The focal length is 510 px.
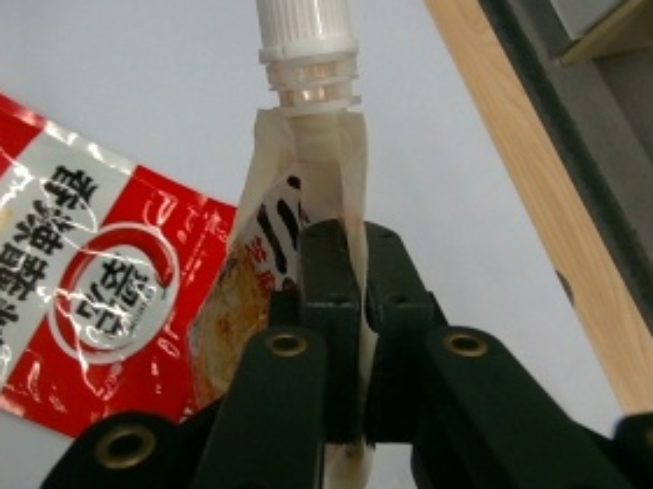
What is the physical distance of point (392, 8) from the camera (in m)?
0.437

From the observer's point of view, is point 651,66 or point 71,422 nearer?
point 71,422

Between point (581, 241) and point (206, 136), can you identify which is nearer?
point (206, 136)

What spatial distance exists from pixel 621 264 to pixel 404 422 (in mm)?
1417

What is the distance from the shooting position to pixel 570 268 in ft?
1.454

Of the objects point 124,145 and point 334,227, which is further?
point 124,145

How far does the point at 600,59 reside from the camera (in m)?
1.526

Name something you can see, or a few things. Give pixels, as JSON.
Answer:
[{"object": "spout pouch", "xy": [290, 241]}]

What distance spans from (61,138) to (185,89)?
89 mm

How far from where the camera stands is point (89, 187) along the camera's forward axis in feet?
0.961

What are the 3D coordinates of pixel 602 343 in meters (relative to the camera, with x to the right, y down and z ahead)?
(0.228, 0.082, 0.432)

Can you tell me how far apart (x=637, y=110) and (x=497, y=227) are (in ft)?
4.591

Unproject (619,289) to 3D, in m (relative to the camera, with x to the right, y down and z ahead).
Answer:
(0.256, 0.040, 0.457)

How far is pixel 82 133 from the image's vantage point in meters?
0.309

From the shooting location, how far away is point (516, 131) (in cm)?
47.0

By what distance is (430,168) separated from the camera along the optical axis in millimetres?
398

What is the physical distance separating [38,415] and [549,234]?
0.402 m

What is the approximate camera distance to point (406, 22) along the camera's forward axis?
0.437 meters
